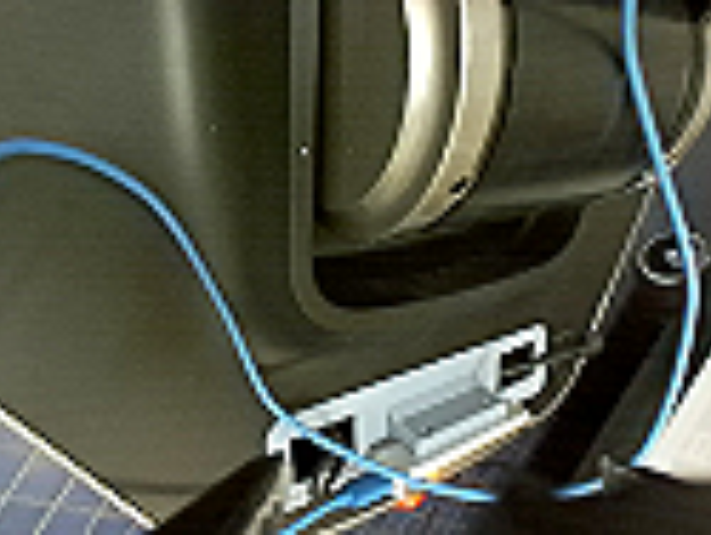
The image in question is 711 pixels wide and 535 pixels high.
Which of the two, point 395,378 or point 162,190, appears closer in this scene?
point 162,190

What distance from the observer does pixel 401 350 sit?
0.28 metres

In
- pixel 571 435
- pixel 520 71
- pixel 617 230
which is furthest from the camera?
pixel 571 435

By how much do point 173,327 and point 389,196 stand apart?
101mm

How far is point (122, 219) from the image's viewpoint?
0.600 feet

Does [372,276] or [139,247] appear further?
[372,276]

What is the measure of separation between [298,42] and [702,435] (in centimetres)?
99.3

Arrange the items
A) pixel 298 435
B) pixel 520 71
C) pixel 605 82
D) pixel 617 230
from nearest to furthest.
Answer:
pixel 520 71 → pixel 605 82 → pixel 298 435 → pixel 617 230

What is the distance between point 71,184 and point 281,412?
11.9 cm

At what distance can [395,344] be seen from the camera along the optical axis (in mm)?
272

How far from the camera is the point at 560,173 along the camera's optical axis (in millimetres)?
197

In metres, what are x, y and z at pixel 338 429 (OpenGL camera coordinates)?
(-0.009, -0.086, -0.266)

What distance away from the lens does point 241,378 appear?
0.733ft

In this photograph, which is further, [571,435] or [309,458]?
[571,435]

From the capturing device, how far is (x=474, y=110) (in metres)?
0.15

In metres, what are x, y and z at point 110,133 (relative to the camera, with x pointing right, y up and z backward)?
(-0.085, 0.046, -0.177)

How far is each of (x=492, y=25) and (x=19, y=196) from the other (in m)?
0.16

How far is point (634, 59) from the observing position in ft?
0.61

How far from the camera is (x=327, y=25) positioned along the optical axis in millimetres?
178

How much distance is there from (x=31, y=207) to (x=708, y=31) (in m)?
0.27

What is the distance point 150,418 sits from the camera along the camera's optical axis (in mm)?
203

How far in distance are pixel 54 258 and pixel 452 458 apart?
0.700ft

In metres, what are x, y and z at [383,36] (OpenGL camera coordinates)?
(0.009, 0.070, -0.157)
